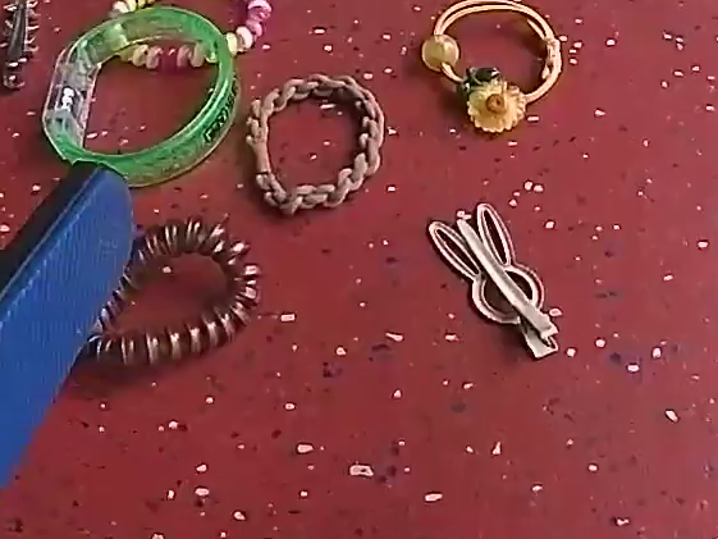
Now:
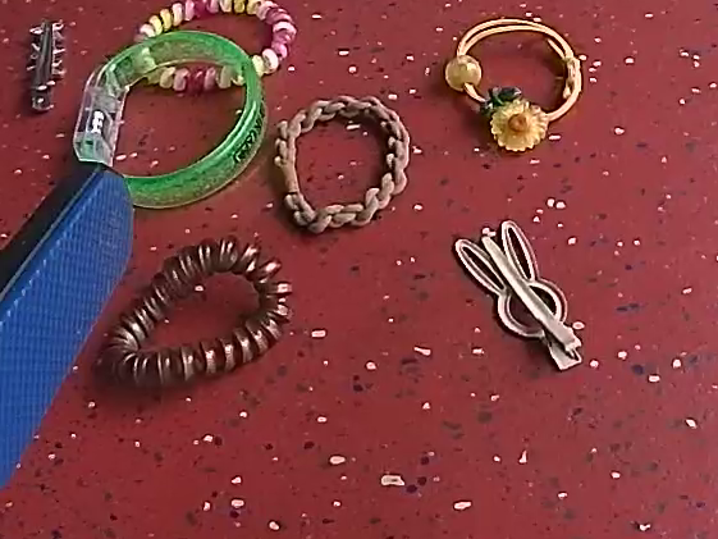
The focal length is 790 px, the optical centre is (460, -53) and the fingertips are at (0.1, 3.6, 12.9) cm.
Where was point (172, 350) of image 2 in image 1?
[136, 332]
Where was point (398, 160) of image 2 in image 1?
[372, 140]
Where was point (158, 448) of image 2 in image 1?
[122, 434]
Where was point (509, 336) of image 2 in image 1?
[484, 322]
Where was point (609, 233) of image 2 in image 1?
[588, 218]
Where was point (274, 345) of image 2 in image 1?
[242, 328]
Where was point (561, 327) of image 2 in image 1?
[537, 313]
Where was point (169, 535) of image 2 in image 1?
[132, 524]
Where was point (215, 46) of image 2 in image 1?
[189, 24]
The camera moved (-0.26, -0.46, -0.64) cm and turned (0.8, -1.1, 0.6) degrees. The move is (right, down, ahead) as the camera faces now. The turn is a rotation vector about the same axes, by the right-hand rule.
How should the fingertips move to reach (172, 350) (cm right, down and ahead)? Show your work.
In image 1: (136, 332)
Lens distortion: too large to triangulate
Estimated depth ~ 18.8 cm
Right of the camera ~ -8.0 cm
Down from the camera ~ 11.2 cm
Offset = (right, down, depth) - fingertips = (-8.0, 11.2, 18.8) - (0.1, 3.6, 12.9) = (-8.1, 7.6, 5.9) cm
Would closing now pinch that exact spot? no
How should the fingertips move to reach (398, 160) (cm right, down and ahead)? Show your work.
In image 1: (372, 140)
Lens distortion: small
With the camera's turn undone = (372, 140) rotated by (-0.8, 1.1, -0.6) degrees = (389, 152)
Parallax in x = 389 - 398 = -9 px, too small to triangulate
Estimated depth ~ 25.9 cm
Right of the camera ~ -2.1 cm
Down from the camera ~ 7.2 cm
Offset = (right, down, depth) - fingertips = (-2.1, 7.2, 25.9) - (0.1, 3.6, 12.9) = (-2.2, 3.6, 13.0) cm
Would closing now pinch that exact spot? no
